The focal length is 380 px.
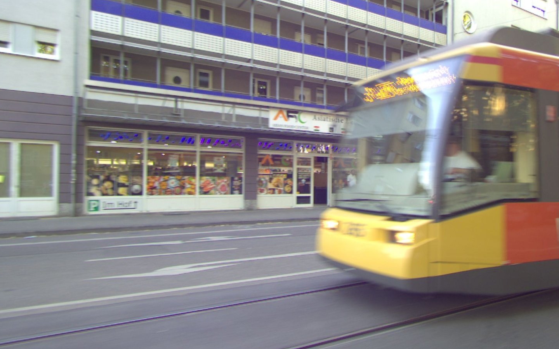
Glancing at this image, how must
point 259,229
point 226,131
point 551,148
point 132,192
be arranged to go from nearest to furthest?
point 551,148
point 259,229
point 132,192
point 226,131

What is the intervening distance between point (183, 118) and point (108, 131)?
2.74 meters

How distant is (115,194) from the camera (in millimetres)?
13782

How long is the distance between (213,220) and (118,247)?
4722mm

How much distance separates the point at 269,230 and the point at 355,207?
670 centimetres

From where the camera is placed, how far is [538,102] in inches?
178

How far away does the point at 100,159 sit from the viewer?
30.5 metres

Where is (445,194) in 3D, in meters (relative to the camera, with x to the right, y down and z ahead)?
(1.82, 0.21, 4.13)

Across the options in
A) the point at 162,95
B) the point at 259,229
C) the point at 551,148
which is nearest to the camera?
the point at 551,148

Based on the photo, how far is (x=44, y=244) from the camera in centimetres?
955

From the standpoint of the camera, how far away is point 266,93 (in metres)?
18.8

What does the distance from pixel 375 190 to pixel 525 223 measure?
5.67ft

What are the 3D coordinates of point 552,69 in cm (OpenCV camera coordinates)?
(333, -122, 455)

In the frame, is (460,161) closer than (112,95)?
Yes

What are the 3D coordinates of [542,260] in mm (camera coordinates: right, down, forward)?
(3032, 954, 4312)

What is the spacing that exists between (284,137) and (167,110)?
5139 millimetres

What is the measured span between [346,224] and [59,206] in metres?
11.2

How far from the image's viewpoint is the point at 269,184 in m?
16.8

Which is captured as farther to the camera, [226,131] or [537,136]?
[226,131]

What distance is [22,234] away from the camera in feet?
34.2

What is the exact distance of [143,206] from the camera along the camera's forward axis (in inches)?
562

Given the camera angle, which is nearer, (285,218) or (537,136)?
(537,136)

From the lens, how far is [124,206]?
45.8 ft
